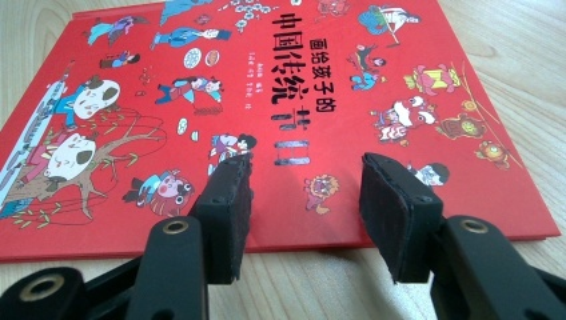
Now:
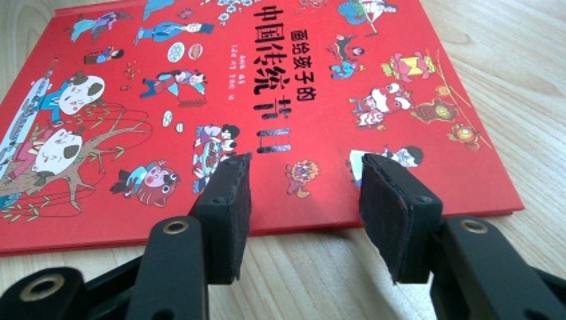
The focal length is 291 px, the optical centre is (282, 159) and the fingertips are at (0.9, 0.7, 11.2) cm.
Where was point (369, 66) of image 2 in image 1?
[391, 77]
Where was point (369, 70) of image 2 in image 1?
[390, 81]
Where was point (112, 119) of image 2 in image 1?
[127, 125]
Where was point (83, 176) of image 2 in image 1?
[95, 183]
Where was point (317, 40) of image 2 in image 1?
[336, 50]
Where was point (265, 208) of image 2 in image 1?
[282, 223]
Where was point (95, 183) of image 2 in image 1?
[107, 190]
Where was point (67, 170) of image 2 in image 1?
[79, 175]
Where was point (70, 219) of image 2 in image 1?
[80, 227]
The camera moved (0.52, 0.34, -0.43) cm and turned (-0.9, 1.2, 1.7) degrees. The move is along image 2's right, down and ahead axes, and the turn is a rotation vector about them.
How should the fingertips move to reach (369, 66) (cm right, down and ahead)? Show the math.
Match in image 1: (391, 77)
Lens distortion: small, but the shift is too small to rely on once the turn is undone
Depth by eye ~ 14.8 cm
Right of the camera = (x - centre x) * depth / focal length = (369 - 282) * 14.8 / 291 = 4.4 cm
Down from the camera = (y - centre y) * depth / focal length = (66 - 159) * 14.8 / 291 = -4.7 cm
From the fingertips = (right, down, depth) - fingertips = (4.4, -4.7, 14.8) - (0.9, 0.7, 11.2) = (3.5, -5.4, 3.6) cm
Would the fingertips close on that exact spot? no
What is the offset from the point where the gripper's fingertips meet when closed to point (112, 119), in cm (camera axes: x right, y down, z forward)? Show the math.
Match in image 1: (127, 125)
Lens distortion: small
With the camera's turn undone = (127, 125) rotated by (0.9, -1.2, -1.7) degrees = (118, 125)
Disparity in x = 118 - 112 = 6 px, too small to triangulate
Depth by eye ~ 14.8 cm
Right of the camera = (x - centre x) * depth / focal length = (112 - 282) * 14.8 / 291 = -8.6 cm
Down from the camera = (y - centre y) * depth / focal length = (119 - 159) * 14.8 / 291 = -2.0 cm
From the fingertips = (right, down, depth) - fingertips = (-8.6, -2.0, 14.8) - (0.9, 0.7, 11.2) = (-9.5, -2.7, 3.6) cm
Would the fingertips close on that exact spot? no
